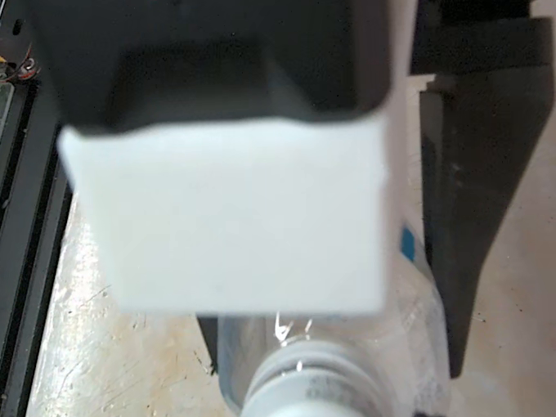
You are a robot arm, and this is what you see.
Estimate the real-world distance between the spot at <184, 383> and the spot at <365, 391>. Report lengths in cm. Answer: 28.8 cm
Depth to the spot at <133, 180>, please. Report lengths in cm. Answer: 5.0 cm
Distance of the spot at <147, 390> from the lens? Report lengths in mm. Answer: 371 mm
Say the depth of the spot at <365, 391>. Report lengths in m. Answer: 0.105 m
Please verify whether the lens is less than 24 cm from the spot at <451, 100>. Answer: Yes
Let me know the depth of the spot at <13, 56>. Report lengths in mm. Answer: 431 mm
